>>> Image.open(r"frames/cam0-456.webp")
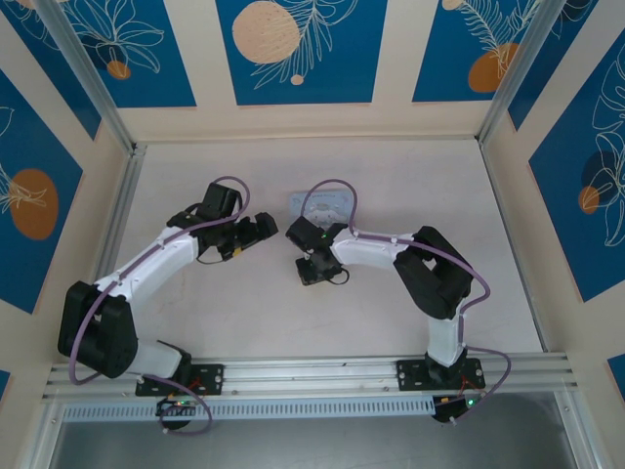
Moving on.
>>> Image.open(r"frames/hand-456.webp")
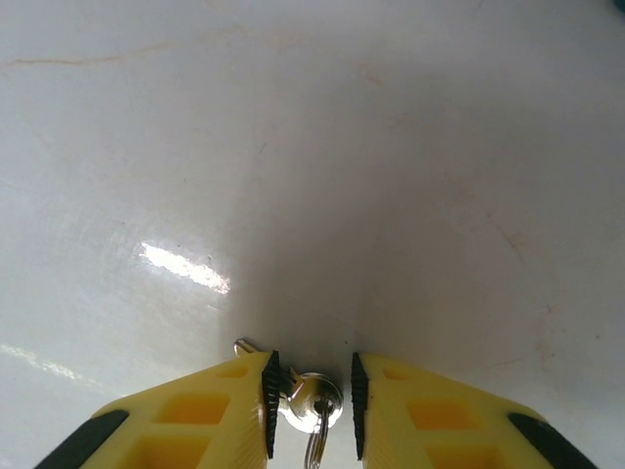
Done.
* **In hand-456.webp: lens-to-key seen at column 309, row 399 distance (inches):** 3.7
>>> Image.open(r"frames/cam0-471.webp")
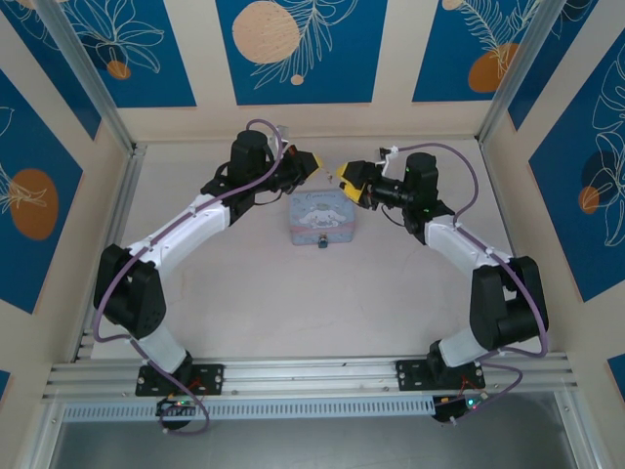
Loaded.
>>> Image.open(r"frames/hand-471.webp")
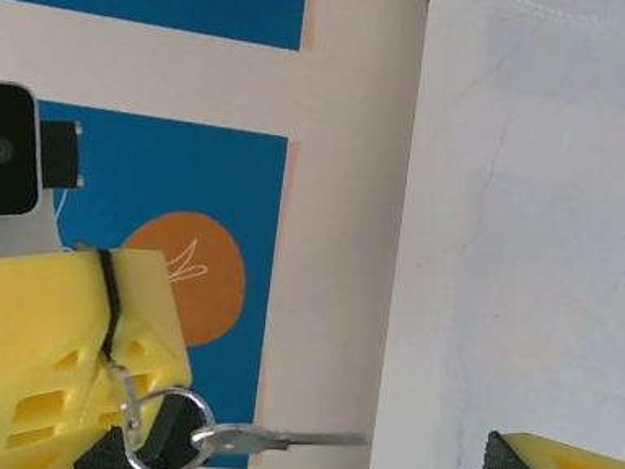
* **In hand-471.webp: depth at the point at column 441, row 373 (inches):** 23.6
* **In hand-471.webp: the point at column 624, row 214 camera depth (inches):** 15.5
